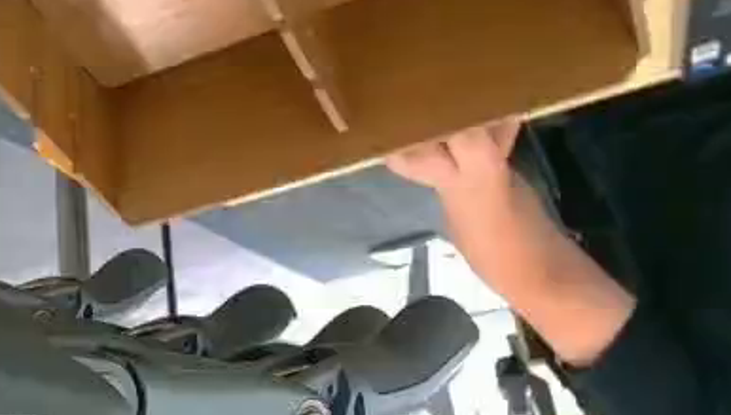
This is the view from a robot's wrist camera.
Query: Camera distance of the surface at (650, 393)?
Result: 65.3 cm
Query: Now find how far the surface at (38, 112) is from the surface at (650, 393).
Result: 52.3 cm
Query: Now determine: the surface at (637, 368) or the surface at (38, 112), which is farther from the camera?
Result: the surface at (637, 368)
Query: Does the surface at (521, 385) or the surface at (472, 57) sit farther from the camera?
Result: the surface at (521, 385)
Query: How far is it from the surface at (275, 133) over to the surface at (504, 42)?
Result: 8.3 cm
Query: Give me the depth of the surface at (275, 133).
Result: 29.1 cm
Query: Tell me the distance from the viewpoint to the surface at (504, 42).
Result: 27.5 cm
